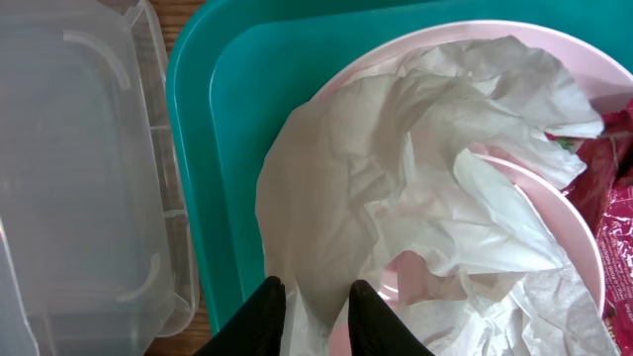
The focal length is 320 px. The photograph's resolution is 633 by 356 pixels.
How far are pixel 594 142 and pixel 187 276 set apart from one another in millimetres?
209

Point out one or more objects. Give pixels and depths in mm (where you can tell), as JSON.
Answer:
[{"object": "teal plastic serving tray", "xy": [237, 118], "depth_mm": 166}, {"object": "clear rectangular plastic tub", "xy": [80, 178]}, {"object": "crumpled white paper napkin", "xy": [397, 198]}]

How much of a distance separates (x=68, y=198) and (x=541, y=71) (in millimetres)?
234

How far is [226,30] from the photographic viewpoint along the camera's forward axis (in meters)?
0.152

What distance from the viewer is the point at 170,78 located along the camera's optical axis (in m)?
0.150

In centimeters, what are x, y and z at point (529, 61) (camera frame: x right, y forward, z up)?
(7.3, 10.9, 4.0)

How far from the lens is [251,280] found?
185mm

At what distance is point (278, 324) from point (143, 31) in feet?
0.508

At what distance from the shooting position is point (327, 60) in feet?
0.513

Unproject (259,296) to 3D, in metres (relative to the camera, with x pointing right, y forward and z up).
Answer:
(-0.014, 0.079, -0.029)

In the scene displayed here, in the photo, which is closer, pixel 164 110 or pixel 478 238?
pixel 478 238

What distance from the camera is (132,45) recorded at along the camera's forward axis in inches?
6.34

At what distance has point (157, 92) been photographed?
165mm

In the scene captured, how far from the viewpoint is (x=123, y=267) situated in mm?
186

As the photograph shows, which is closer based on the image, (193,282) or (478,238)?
(478,238)

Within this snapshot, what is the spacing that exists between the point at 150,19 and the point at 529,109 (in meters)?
0.171

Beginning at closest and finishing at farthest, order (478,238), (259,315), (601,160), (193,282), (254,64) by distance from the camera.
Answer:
(259,315)
(478,238)
(601,160)
(254,64)
(193,282)

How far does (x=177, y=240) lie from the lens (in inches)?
7.09
